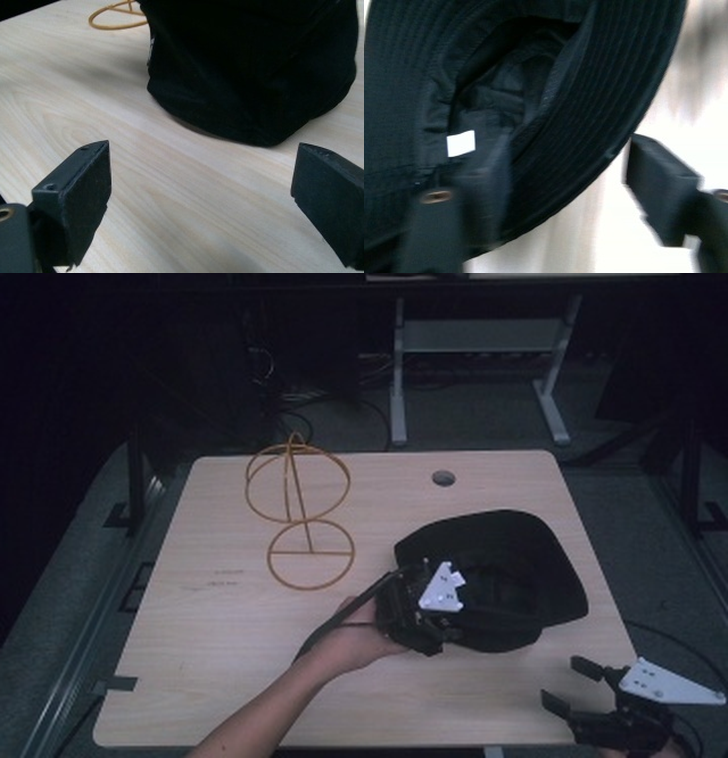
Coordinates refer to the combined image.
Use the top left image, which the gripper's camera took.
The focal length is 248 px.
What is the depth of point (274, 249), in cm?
12.7
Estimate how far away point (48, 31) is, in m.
0.459
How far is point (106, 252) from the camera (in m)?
0.139
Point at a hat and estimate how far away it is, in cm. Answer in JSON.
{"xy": [254, 68], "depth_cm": 14.4}
